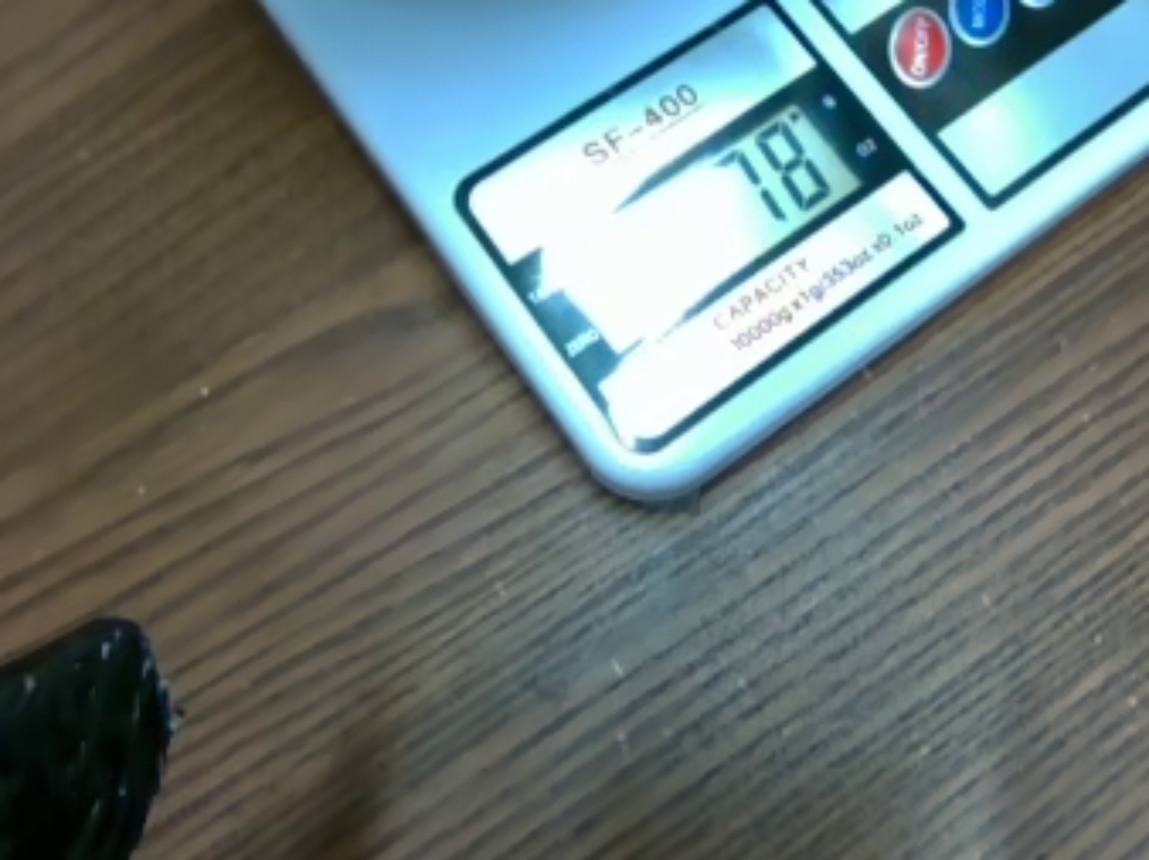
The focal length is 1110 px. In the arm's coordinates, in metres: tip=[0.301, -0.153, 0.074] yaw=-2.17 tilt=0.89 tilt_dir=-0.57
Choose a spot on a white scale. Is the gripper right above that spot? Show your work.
White scale: at (742, 76)
Spot straight below the gripper: (713, 738)
Offset right in the image ~ 0.005 m
Offset up in the image ~ 0.106 m
Image right, in the arm's axes = (cos(yaw), sin(yaw)) = (cos(-2.17), sin(-2.17)) = (-0.564, -0.826)
Image up, in the arm's axes = (-sin(yaw), cos(yaw)) = (0.826, -0.564)
Move = offset right * image right + offset up * image up = 0.005 * (-0.564, -0.826) + 0.106 * (0.826, -0.564) = (0.085, -0.064) m
New position = tip + move = (0.301, -0.153) + (0.085, -0.064) = (0.386, -0.217) m
Distance to move = sqrt(0.085**2 + (-0.064)**2) = 0.106 m
Lined up (within 0.02 m)? 0.106 >= 0.02, so no
